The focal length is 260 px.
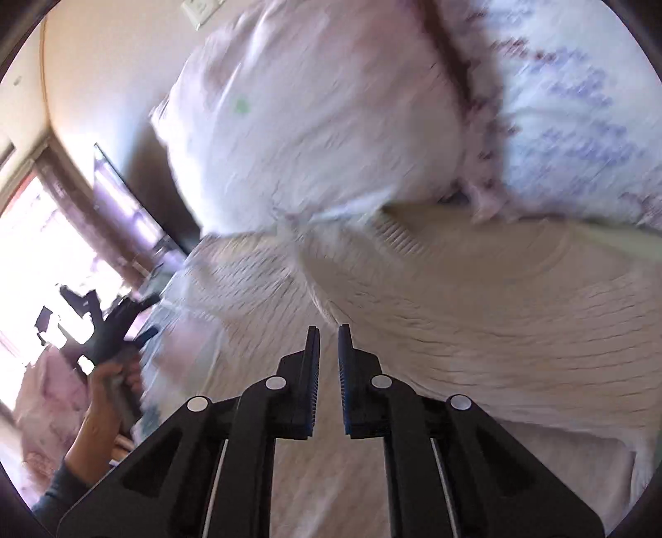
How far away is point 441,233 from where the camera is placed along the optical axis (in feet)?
0.805

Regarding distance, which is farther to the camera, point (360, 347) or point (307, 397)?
point (360, 347)

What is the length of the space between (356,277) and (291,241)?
131mm

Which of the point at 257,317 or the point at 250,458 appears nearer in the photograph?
the point at 250,458

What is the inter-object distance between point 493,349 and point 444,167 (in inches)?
7.76

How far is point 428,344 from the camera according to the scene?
0.177 meters

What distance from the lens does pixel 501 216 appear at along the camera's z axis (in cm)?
21.9

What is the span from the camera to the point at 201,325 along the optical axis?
1.073 ft

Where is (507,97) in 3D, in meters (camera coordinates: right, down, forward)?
(0.168, -0.163, 0.156)

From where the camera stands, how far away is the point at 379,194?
0.280 metres

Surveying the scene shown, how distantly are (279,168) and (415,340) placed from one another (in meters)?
0.249

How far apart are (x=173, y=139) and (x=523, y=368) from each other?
21.88 inches

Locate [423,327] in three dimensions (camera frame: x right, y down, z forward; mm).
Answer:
(73, 47, 189)

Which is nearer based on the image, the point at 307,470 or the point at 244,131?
the point at 307,470

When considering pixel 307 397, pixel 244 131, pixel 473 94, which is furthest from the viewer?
pixel 244 131

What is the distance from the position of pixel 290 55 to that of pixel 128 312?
0.401m

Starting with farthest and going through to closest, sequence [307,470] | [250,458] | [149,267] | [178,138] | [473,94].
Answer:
[149,267]
[178,138]
[473,94]
[307,470]
[250,458]

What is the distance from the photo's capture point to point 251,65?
200mm

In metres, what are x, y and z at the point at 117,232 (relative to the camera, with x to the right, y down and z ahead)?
(-2.479, -0.418, 2.180)

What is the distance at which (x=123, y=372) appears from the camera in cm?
25.6

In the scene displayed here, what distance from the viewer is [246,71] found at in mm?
208

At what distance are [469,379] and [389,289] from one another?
111mm

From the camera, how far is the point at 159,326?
0.397 meters
